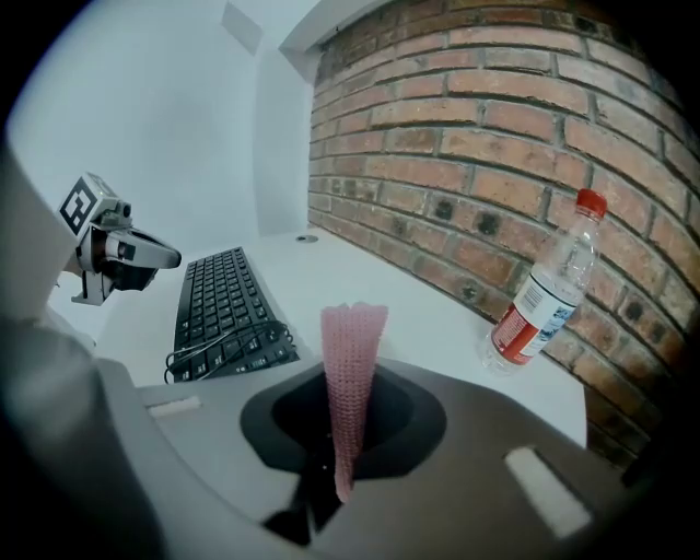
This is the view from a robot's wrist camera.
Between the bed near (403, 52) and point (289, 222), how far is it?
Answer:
Not visible.
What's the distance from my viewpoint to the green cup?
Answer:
Not found.
